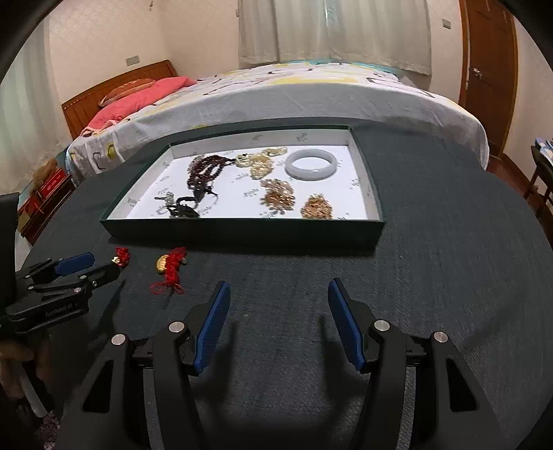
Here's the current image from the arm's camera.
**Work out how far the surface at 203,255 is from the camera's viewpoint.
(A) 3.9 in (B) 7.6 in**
B

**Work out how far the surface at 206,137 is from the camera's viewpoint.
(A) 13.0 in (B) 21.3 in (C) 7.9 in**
A

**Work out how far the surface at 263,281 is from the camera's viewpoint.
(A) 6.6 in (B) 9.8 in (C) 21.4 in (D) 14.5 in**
A

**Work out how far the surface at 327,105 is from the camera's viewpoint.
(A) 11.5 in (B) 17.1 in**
B

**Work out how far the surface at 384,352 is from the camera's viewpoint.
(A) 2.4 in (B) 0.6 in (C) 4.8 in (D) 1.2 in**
A

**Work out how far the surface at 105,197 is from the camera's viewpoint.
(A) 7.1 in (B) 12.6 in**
B

